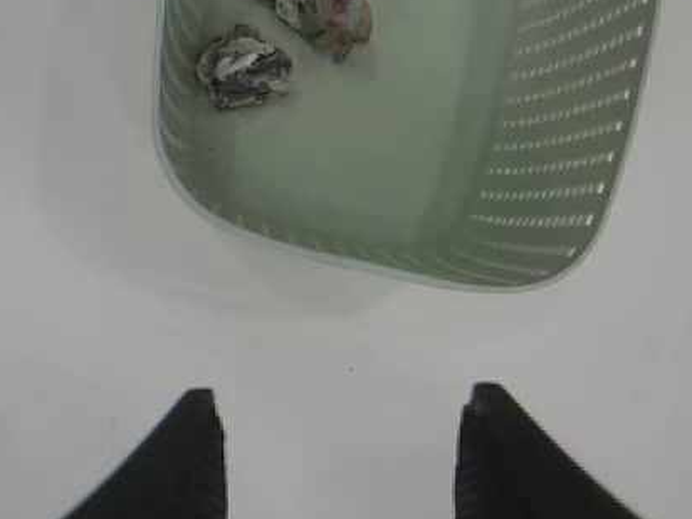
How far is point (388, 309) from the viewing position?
0.344m

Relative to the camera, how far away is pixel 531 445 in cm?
9.7

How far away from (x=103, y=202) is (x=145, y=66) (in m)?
0.056

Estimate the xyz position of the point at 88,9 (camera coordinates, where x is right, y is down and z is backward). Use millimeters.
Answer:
(-100, -98, -320)

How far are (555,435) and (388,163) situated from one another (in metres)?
0.138

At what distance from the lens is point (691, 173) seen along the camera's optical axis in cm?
38.0

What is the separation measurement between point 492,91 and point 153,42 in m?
0.143

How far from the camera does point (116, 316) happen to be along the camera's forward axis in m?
0.319

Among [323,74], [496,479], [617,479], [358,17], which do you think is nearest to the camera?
[496,479]

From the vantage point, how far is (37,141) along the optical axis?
1.031ft

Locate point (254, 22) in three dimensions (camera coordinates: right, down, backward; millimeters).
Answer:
(-37, -96, -331)

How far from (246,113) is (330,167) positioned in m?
0.040

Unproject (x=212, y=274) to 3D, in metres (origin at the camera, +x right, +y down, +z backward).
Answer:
(-0.053, 0.006, -0.328)

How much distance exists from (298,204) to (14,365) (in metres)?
0.124

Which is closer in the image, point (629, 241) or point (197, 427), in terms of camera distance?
point (197, 427)

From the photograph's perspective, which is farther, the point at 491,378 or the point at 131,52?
the point at 491,378

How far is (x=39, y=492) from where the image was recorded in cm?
31.1

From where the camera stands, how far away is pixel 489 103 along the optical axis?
35.4cm

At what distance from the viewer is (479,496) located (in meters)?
0.105

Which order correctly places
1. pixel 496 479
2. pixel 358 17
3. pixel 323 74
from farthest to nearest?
pixel 323 74, pixel 358 17, pixel 496 479

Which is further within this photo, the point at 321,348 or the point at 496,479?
the point at 321,348

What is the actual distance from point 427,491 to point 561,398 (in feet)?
0.235

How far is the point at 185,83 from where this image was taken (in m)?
0.308
